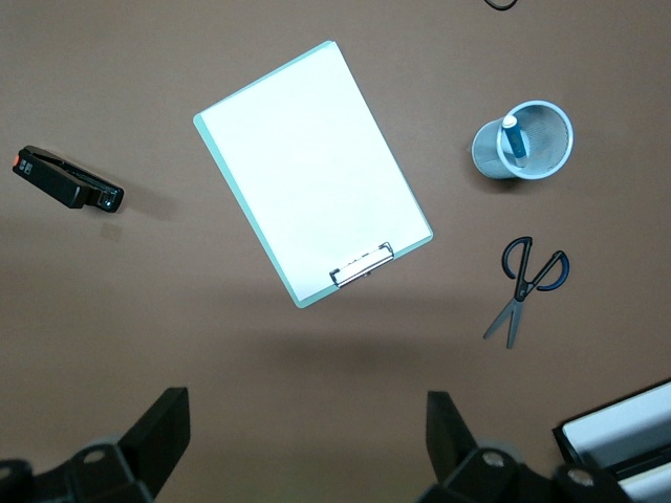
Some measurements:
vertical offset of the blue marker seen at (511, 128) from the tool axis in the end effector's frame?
Up: 16.7 cm.
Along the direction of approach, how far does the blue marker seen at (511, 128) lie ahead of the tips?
Approx. 31.8 cm.
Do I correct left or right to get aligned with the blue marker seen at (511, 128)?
Right.
